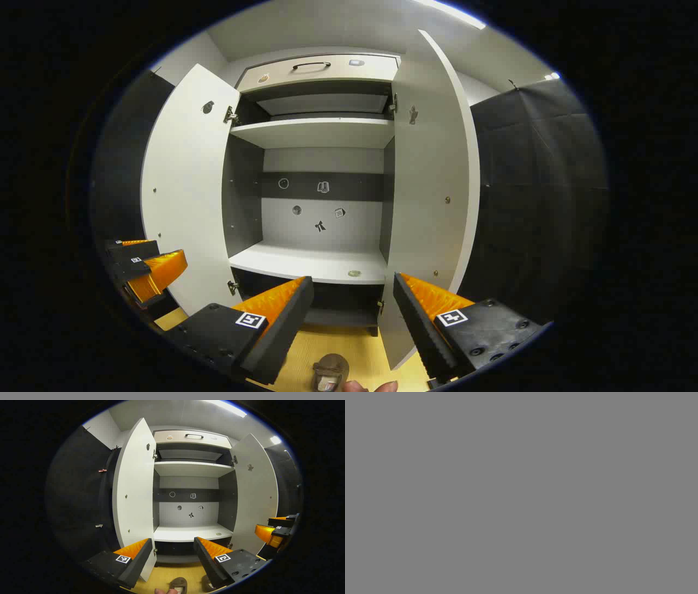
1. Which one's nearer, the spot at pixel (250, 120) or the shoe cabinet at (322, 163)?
The spot at pixel (250, 120).
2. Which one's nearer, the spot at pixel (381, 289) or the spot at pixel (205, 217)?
The spot at pixel (205, 217).
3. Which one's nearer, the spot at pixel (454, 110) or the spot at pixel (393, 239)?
The spot at pixel (454, 110).
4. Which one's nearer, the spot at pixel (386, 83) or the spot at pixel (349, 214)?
The spot at pixel (386, 83).
